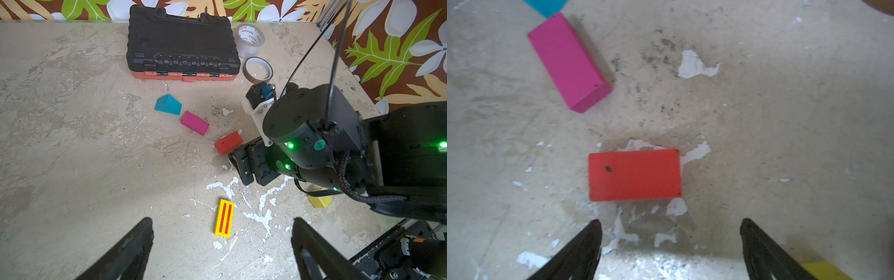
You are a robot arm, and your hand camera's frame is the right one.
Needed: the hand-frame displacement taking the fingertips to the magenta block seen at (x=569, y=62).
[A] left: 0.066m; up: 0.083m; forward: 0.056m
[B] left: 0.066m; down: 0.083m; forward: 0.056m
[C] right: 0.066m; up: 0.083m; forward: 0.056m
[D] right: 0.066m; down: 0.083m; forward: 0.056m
[A] left: 0.066m; up: 0.083m; forward: 0.056m
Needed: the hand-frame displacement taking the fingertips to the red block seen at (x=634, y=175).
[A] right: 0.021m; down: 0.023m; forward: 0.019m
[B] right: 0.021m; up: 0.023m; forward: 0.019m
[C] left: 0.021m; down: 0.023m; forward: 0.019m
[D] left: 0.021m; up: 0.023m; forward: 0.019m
[D] left: 0.021m; up: 0.023m; forward: 0.019m
